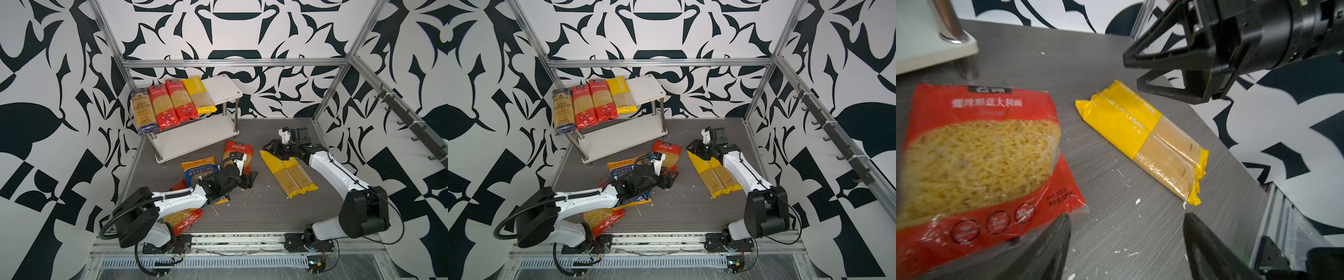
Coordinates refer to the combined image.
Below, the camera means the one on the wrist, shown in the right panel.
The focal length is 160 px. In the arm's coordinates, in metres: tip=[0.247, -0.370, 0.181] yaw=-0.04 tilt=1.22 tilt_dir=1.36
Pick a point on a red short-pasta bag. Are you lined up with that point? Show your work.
Red short-pasta bag: at (976, 155)
Spot straight below the gripper: (1072, 254)
Gap right in the picture ≈ -0.138 m
Gap up in the picture ≈ 0.081 m
Picture right, in the arm's axes = (cos(yaw), sin(yaw)) = (cos(-0.04), sin(-0.04)) = (0.999, -0.040)
Picture up, in the arm's axes = (-sin(yaw), cos(yaw)) = (0.040, 0.999)
Move = gap right × picture right + gap up × picture up = -0.138 × (0.999, -0.040) + 0.081 × (0.040, 0.999) = (-0.135, 0.086) m
Target = tip + move = (0.247, -0.370) + (-0.135, 0.086) = (0.112, -0.284) m
Length of the move = √((-0.135)² + 0.086²) = 0.160 m
Lined up (within 0.02 m)? 0.160 ≥ 0.02, so no
